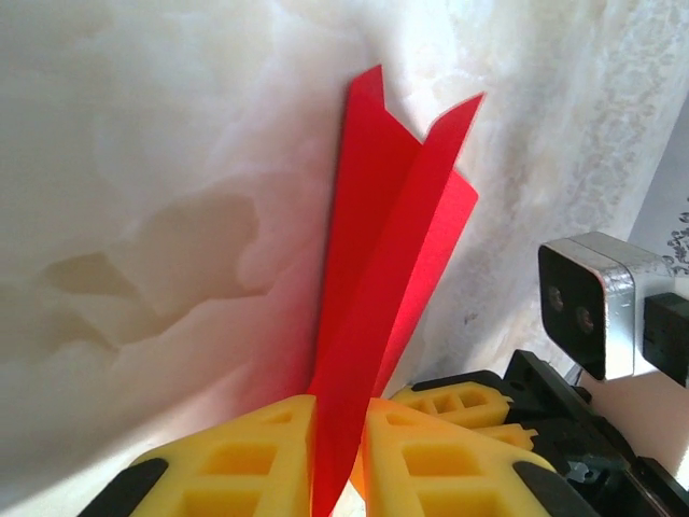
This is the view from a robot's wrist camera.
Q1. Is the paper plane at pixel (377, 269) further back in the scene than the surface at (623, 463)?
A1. no

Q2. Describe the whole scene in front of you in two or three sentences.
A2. A folded red item that looks like a paper plane is held between two yellow gripper fingers. Behind it is a pale, marble-patterned surface with soft shadows. On the right is a silver device with a dark front, next to some black mechanical parts.

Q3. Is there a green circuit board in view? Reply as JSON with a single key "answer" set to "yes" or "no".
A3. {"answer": "no"}

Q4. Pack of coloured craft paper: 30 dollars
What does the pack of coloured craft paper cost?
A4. 30 dollars

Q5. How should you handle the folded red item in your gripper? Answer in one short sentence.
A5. Hold it with a light grip so its folds don't get crushed.

